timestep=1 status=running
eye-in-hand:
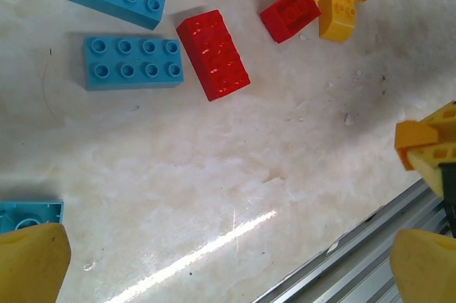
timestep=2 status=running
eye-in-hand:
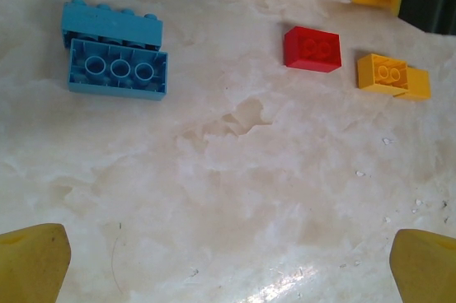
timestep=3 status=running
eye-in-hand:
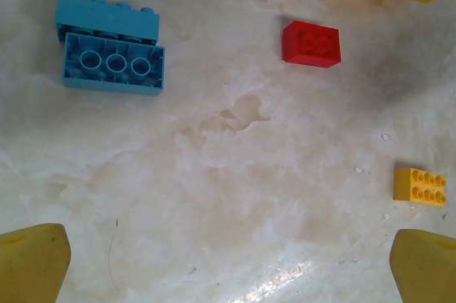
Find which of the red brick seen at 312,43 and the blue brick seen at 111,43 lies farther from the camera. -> The red brick
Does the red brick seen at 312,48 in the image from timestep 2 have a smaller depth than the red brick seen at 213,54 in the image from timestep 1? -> No
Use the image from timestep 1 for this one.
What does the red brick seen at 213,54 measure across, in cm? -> 3.7 cm
